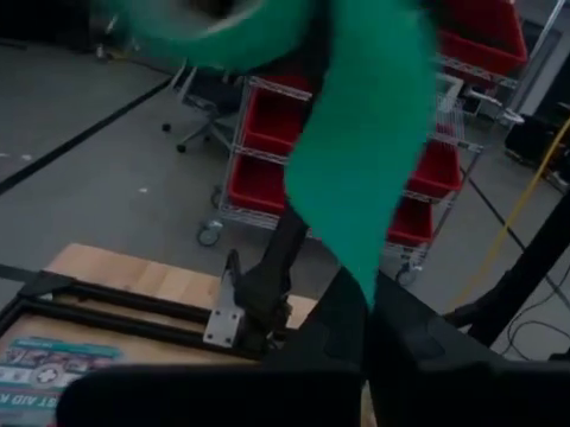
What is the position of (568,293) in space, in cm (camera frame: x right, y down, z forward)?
(213.7, 60.6, 267.3)

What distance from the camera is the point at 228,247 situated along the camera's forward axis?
217.6cm

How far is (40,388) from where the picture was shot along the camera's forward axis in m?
0.50

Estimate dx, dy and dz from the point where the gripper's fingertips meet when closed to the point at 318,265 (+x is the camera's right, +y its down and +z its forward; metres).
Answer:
(0.180, 0.280, 2.118)

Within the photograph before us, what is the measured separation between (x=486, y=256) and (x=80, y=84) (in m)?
3.82

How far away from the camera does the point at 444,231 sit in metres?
3.06

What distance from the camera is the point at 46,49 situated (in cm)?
425.7

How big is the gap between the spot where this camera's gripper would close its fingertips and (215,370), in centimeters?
7.8

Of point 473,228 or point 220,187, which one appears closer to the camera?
point 220,187

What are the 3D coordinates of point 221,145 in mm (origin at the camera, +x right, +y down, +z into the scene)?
(-527, -578, 3336)

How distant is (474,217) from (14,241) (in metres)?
3.41

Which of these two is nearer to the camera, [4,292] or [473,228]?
[4,292]

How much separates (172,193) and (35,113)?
132.9 cm

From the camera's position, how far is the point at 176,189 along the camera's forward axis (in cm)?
259.9

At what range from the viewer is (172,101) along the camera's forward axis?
3944mm

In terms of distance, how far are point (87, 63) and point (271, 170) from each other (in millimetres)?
3207

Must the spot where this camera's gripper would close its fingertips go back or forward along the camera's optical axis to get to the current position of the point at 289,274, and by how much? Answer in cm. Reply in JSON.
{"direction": "forward", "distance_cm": 49.5}

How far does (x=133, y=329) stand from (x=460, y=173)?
1816mm

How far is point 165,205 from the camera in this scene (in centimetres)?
240.8

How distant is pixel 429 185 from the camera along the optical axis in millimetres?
1963

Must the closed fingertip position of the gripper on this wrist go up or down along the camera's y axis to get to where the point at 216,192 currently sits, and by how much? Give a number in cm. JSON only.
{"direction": "up", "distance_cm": 15.7}

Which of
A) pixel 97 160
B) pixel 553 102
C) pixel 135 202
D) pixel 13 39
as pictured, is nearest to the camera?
pixel 135 202

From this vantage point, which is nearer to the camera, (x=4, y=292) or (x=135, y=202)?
(x=4, y=292)

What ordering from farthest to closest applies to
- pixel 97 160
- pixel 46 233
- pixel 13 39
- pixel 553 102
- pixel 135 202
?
pixel 553 102 > pixel 13 39 > pixel 97 160 > pixel 135 202 > pixel 46 233

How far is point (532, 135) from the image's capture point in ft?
16.18

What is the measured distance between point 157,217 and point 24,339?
177.1cm

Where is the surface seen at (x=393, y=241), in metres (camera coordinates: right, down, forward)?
(0.623, 0.159, 2.145)
